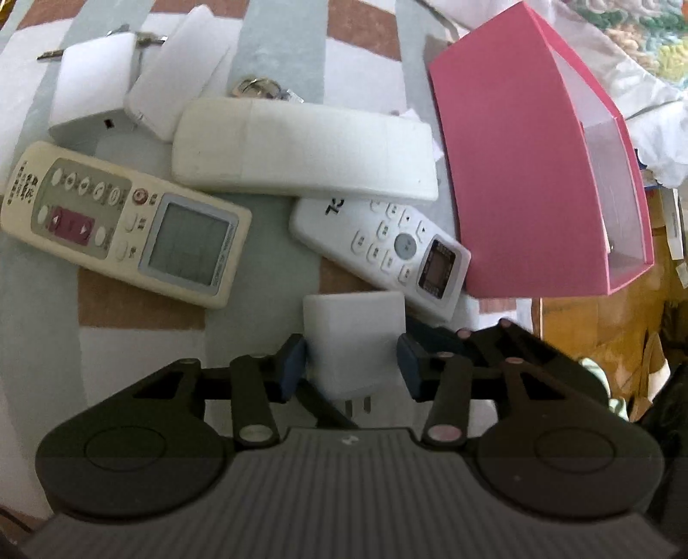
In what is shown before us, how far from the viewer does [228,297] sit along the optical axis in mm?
144

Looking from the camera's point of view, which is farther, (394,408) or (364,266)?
(394,408)

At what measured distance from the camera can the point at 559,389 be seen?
69 millimetres

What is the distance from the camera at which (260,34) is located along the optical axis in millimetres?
174

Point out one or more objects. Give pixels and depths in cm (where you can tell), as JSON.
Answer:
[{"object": "white plug adapter", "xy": [356, 340], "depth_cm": 15.0}, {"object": "white TCL remote", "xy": [387, 244], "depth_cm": 18.4}, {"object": "pink box", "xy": [529, 181], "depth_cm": 17.1}, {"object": "ring", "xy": [258, 87]}, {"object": "cream air-conditioner remote", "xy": [120, 223], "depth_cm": 12.0}]

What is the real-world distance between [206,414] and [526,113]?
0.256 meters

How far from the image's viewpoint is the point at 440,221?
0.227 metres

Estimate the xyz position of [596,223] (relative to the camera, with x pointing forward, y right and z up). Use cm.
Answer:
(13.3, 13.4, 2.2)

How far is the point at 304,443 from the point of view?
0.058 m

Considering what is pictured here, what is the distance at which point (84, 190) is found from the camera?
11.0 cm

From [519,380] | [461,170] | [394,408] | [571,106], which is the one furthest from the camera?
[461,170]

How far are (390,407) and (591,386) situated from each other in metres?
0.127

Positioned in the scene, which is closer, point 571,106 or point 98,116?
point 98,116

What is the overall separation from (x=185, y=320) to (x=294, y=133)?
108mm

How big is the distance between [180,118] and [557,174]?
0.210m

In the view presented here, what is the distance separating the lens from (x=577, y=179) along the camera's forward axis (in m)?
0.140

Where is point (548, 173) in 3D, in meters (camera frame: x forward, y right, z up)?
(0.157, 0.119, 0.054)

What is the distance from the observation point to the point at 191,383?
78 millimetres
